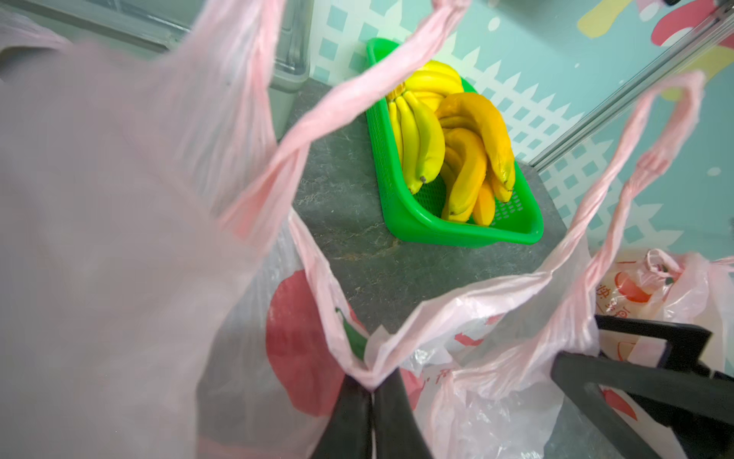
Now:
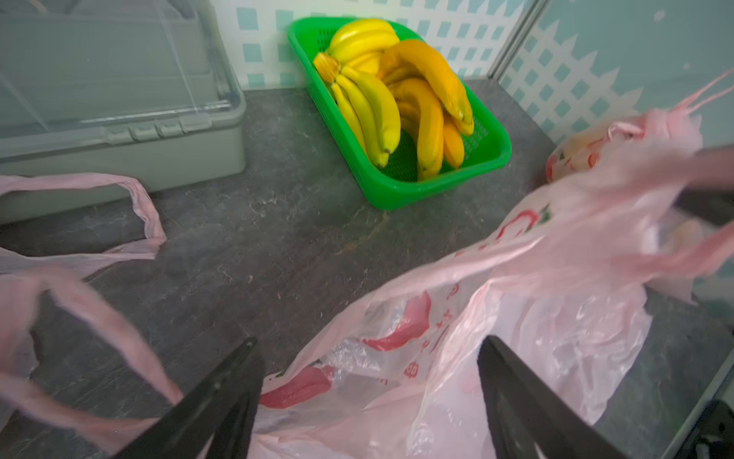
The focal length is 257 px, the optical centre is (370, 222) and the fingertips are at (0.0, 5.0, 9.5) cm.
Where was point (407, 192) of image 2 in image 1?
[428, 225]
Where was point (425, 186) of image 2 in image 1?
[449, 226]
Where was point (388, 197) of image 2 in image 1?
[406, 226]
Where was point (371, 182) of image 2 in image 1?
[396, 200]
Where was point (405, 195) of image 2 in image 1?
[423, 229]
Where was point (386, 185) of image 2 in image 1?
[411, 207]
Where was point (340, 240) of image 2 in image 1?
[343, 247]
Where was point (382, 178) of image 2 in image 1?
[410, 199]
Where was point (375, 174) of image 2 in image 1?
[405, 193]
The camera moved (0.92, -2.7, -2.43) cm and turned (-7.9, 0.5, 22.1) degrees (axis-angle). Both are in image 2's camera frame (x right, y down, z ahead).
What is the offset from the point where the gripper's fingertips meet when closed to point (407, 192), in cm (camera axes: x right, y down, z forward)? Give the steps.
In image 1: (428, 225)
Lens distortion: small, but non-square pixels can throw off triangulation
Depth by eye ≈ 30.2 cm
Right of the camera ≈ 4.4 cm
Down from the camera ≈ -3.3 cm
Offset = (right, down, depth) − fingertips = (4.4, -3.3, 30.2) − (0.0, 5.0, 9.5) = (4.4, -8.3, 20.7) cm
Is that point where the fingertips would close? no
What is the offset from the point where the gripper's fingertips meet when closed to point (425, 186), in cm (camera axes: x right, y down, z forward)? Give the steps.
In image 1: (449, 226)
Lens distortion: small, but non-square pixels can throw off triangulation
Depth by eye ≈ 30.7 cm
Right of the camera ≈ 6.6 cm
Down from the camera ≈ -4.1 cm
Offset = (right, down, depth) − fingertips = (6.6, -4.1, 30.7) − (0.0, 5.0, 9.5) = (6.6, -9.1, 21.2) cm
Is that point where the fingertips would close? no
